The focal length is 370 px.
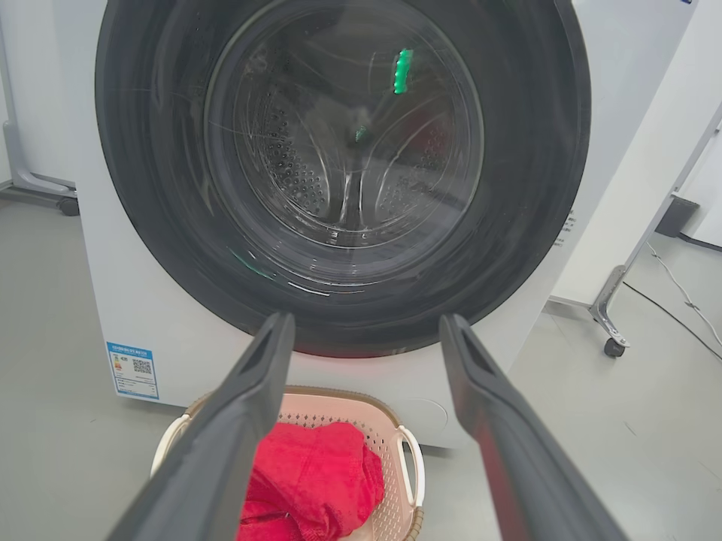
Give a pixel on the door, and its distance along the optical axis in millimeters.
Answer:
(532, 150), 346 millimeters

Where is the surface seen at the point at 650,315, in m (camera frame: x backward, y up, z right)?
(-1.441, -0.189, 1.215)

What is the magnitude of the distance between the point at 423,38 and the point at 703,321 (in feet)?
6.178

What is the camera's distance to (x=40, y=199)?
3.192 ft

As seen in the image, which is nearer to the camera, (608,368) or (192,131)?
(192,131)

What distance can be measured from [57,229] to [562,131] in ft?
3.527

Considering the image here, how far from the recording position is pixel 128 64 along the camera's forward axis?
1.135 ft

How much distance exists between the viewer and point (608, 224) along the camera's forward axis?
1.019 m

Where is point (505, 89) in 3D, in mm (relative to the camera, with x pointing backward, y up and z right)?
(-332, 166, 133)

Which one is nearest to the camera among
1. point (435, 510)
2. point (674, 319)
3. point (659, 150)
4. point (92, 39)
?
point (92, 39)

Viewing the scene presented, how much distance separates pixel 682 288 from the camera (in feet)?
5.814

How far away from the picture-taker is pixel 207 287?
0.438 metres

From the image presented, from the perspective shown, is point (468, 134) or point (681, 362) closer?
point (468, 134)

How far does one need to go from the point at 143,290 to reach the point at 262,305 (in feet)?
0.546

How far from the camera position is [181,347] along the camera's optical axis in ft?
1.685

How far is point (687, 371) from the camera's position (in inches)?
44.57

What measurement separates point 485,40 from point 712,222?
3248 mm

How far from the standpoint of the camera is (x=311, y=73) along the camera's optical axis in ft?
1.295
